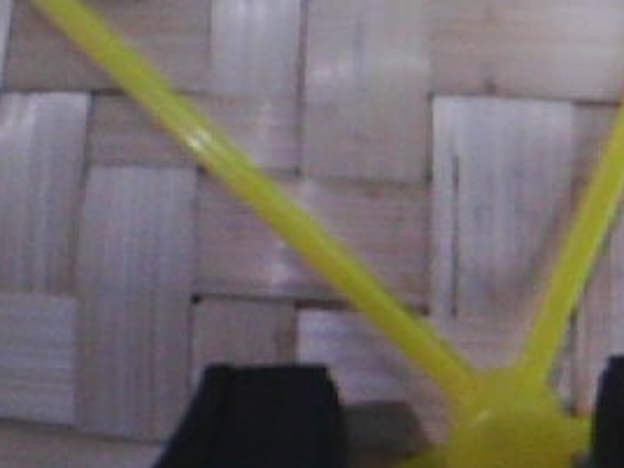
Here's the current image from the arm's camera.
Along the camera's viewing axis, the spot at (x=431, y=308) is 13.8 centimetres out.
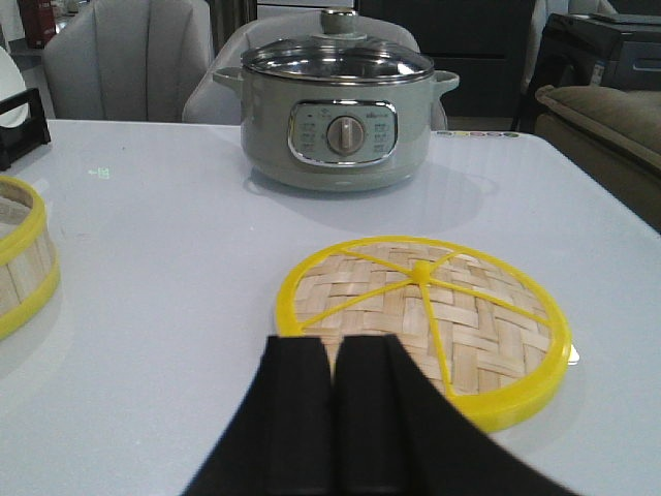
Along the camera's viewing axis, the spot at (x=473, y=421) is 30.0 centimetres out.
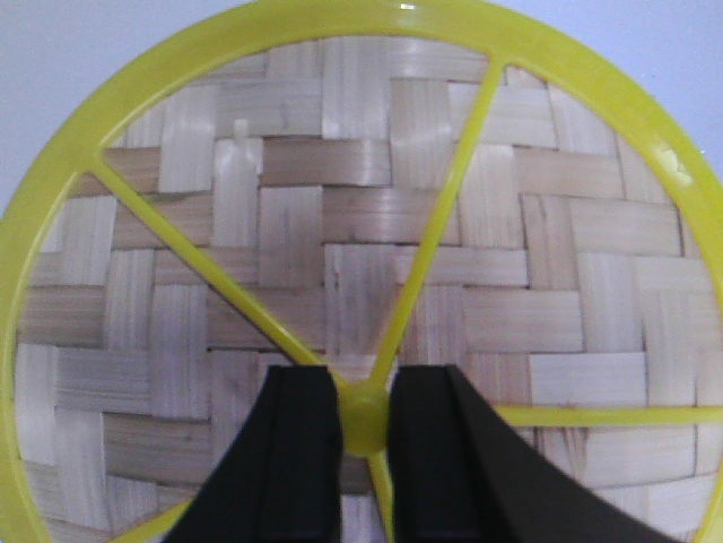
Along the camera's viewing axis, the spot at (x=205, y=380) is 13.6 centimetres out.
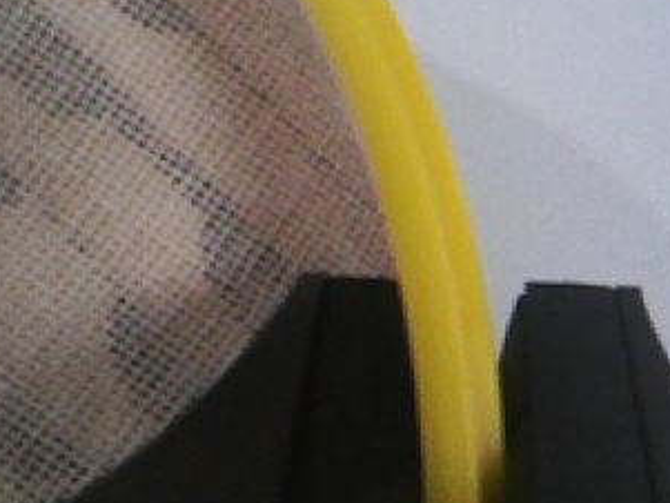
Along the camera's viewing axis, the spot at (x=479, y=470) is 9.1 centimetres out.
